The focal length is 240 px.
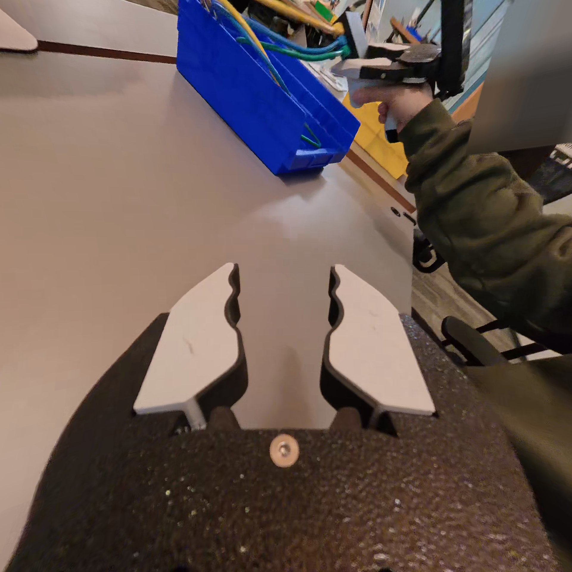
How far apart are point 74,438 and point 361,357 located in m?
0.075

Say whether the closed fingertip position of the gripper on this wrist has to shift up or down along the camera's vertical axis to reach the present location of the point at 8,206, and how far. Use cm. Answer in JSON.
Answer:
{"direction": "up", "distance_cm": 4.7}

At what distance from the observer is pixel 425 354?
0.075 metres

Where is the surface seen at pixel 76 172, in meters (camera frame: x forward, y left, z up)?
(0.218, 0.190, 0.103)

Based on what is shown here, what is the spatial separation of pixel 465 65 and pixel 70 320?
51.9 centimetres

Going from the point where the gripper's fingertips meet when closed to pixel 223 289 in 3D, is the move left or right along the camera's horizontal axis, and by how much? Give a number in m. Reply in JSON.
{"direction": "left", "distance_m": 0.026}

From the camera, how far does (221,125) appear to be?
0.397m

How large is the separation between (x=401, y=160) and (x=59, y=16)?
0.743m

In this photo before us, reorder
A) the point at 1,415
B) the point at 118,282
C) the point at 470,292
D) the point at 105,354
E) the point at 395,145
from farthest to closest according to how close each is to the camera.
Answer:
1. the point at 395,145
2. the point at 470,292
3. the point at 118,282
4. the point at 105,354
5. the point at 1,415

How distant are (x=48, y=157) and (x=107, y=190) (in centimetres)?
5.1

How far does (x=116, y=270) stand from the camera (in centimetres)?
19.1

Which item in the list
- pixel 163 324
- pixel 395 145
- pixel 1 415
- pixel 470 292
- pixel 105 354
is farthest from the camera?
pixel 395 145

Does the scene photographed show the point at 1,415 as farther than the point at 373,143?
No

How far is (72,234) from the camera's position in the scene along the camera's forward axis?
0.620 feet

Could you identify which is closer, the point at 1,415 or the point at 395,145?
the point at 1,415

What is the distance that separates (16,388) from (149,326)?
119 mm

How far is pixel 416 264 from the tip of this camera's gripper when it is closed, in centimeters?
133.5

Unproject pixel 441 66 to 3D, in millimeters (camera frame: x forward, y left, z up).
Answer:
(324, -210, 296)

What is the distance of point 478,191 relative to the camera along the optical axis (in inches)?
13.57

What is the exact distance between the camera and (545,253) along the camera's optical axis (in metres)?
0.326

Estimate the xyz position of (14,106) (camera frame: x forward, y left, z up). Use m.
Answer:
(0.221, 0.250, 0.165)

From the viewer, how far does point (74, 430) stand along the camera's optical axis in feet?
0.183

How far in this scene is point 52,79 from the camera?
10.33 inches

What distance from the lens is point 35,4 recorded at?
31.5 centimetres

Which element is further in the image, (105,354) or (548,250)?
(548,250)

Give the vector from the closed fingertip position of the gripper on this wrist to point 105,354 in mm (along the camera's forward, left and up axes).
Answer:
(17, 119, -56)

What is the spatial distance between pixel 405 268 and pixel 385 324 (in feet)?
1.417
